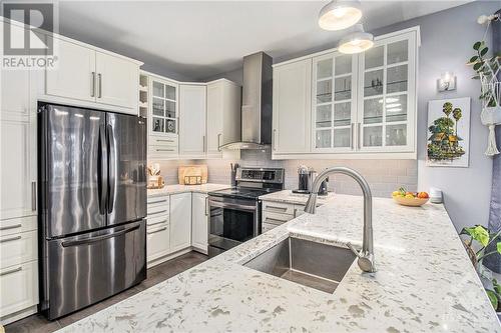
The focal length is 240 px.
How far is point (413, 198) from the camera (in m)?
1.931
